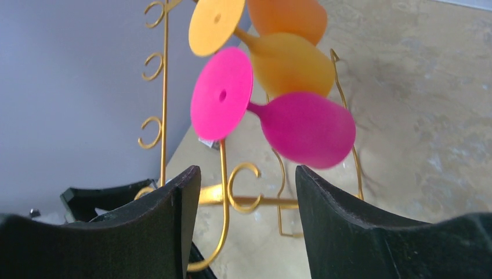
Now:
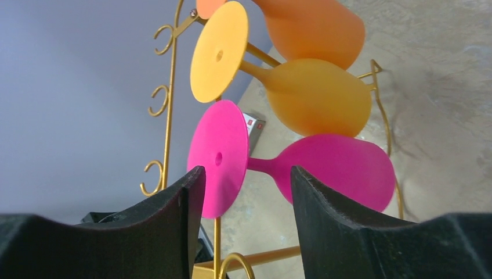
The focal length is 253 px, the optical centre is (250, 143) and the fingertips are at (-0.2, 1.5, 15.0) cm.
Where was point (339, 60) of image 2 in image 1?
[309, 37]
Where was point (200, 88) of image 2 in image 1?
[199, 45]
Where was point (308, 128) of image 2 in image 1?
[288, 86]
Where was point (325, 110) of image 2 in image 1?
[300, 73]
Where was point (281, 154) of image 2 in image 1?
[270, 103]
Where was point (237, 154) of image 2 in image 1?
[242, 93]
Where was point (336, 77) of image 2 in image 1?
[308, 48]
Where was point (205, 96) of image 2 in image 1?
[204, 50]
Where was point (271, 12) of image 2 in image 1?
out of view
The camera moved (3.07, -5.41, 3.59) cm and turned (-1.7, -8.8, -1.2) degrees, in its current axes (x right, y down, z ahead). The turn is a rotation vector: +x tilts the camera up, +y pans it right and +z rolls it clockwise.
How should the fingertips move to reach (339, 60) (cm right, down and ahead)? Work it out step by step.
Same point in image 1: (309, 37)
Lens distortion: small
Corrected for the turn = (309, 37) rotated by (1.7, 8.8, 1.2) degrees = (355, 24)
Disparity in y = 24 − 60 = -36 px
Pixels from centre = 24 − 143 = -119 px
Depth = (focal length × move down − pixels from centre × move ahead) ÷ disparity = (253 × (-5.41) − (-119) × 3.59) ÷ (-36) = (-1368.73 − (-427.21)) ÷ (-36) = -941.52 ÷ (-36) = 26.2 cm
Right of the camera = (x − centre x) × depth ÷ focal length = (339 − 250) × 26.2 ÷ 253 = 9.2 cm
Down from the camera = (y − centre y) × depth ÷ focal length = (60 − 143) × 26.2 ÷ 253 = -8.6 cm
Offset = (right, down, depth) − fingertips = (9.2, -8.6, 26.2) − (-0.2, 1.5, 15.0) = (9.4, -10.1, 11.2) cm
Between the fingers? no
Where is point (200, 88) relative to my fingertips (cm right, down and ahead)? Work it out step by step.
Same point in image 1: (199, 45)
Lens distortion: small
Corrected for the turn = (199, 45) rotated by (1.7, 8.8, 1.2) degrees = (240, 38)
Disparity in y = 38 − 88 = -50 px
Pixels from centre = 38 − 143 = -105 px
Depth = (focal length × move down − pixels from centre × move ahead) ÷ disparity = (253 × (-5.41) − (-105) × 3.59) ÷ (-50) = (-1368.73 − (-376.95)) ÷ (-50) = -991.78 ÷ (-50) = 19.8 cm
Right of the camera = (x − centre x) × depth ÷ focal length = (200 − 250) × 19.8 ÷ 253 = -3.9 cm
Down from the camera = (y − centre y) × depth ÷ focal length = (88 − 143) × 19.8 ÷ 253 = -4.3 cm
Offset = (right, down, depth) − fingertips = (-3.9, -4.3, 19.8) − (-0.2, 1.5, 15.0) = (-3.7, -5.8, 4.8) cm
Between the fingers? no
